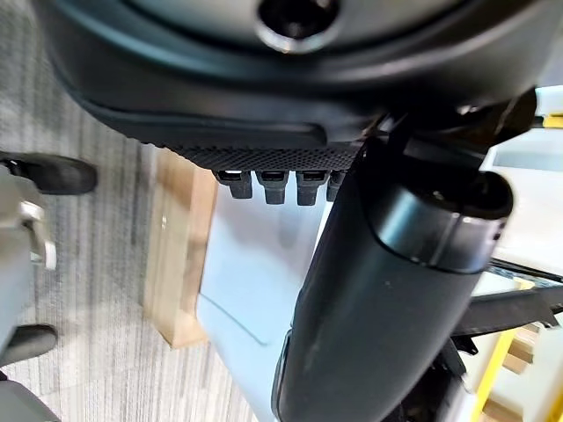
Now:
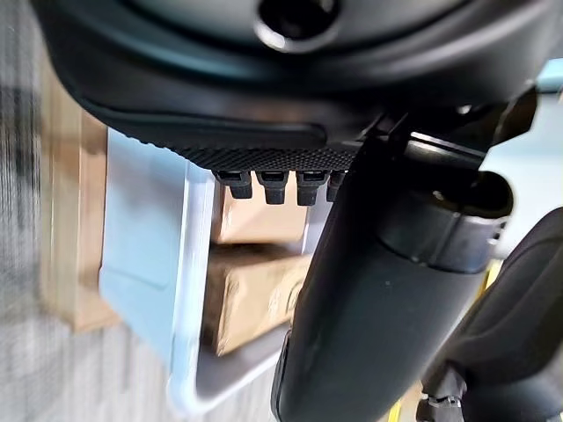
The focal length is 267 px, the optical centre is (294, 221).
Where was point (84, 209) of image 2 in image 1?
[191, 236]
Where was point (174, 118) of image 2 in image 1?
on the gripper
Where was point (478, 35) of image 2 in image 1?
on the gripper
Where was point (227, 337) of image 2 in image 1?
hidden
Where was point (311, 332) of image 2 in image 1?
on the gripper
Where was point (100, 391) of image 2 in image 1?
[181, 388]
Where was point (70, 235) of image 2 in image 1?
[175, 255]
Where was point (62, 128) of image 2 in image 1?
[174, 155]
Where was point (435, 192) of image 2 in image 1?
on the gripper
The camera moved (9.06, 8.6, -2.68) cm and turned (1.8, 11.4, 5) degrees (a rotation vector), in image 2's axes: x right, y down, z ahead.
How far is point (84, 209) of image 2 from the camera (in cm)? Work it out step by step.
Match in image 1: (191, 236)
Lens distortion: small
Without the rotation = (191, 236) rotated by (-1.8, -11.4, -5) degrees = (126, 259)
Disparity in y = 259 - 209 = 50 px
Pixels from centre = 259 - 221 = 38 px
Depth = (focal length * move down - pixels from centre * move ahead) / disparity = (267 * 8.6 - 38 * (-2.68)) / 50 = (2296.2 - (-101.84)) / 50 = 2398.04 / 50 = 48.0 cm
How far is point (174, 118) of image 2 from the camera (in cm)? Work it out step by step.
Match in image 1: it moves with the camera, so can't triangulate
Depth by eye ≈ 5.2 cm
